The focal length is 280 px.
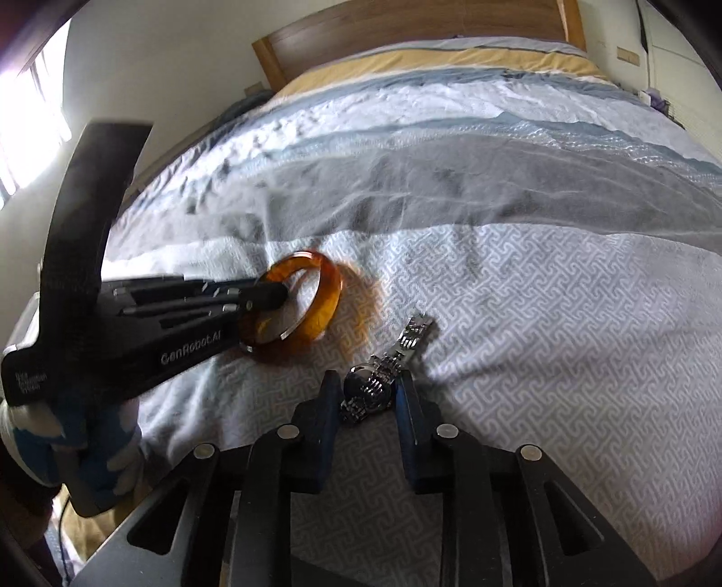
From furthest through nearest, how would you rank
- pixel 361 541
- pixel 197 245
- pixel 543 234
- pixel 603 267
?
pixel 197 245
pixel 543 234
pixel 603 267
pixel 361 541

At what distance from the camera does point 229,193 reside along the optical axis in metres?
0.32

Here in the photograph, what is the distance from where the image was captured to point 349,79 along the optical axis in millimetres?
827

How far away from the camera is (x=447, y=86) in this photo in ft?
1.46

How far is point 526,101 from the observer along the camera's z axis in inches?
11.73

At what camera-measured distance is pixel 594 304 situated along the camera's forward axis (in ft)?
0.31

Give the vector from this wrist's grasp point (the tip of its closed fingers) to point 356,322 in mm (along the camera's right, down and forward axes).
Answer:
(-6, -29, 7)

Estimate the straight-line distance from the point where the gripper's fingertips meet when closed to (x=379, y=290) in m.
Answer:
0.05

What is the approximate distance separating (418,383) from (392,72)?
3.613ft

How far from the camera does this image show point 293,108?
73.9 centimetres

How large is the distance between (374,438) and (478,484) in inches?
2.04

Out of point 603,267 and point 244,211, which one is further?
point 244,211

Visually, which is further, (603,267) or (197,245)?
(197,245)

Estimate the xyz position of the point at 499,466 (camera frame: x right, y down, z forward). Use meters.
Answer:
(0.038, 0.045, 0.063)

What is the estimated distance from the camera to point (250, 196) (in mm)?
277

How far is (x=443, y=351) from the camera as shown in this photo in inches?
4.38

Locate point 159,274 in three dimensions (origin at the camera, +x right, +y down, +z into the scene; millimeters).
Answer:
(-227, -36, 242)

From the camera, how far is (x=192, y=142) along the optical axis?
51.68 inches

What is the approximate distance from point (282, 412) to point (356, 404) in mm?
38

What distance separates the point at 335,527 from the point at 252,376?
0.09 m

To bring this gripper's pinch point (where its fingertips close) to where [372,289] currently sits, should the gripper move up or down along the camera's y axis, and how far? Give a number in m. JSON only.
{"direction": "up", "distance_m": 0.046}

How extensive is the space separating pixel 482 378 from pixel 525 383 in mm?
18

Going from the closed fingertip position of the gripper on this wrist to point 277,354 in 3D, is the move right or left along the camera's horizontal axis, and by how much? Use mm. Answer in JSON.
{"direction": "left", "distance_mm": 48}

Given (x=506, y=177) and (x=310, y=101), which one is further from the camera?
(x=310, y=101)

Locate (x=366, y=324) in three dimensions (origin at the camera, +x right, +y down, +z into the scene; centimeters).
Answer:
(-0.1, 0.8, 13.4)

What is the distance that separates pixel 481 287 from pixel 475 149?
0.17 meters

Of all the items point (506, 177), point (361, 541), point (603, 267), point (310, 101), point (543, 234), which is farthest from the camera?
point (310, 101)
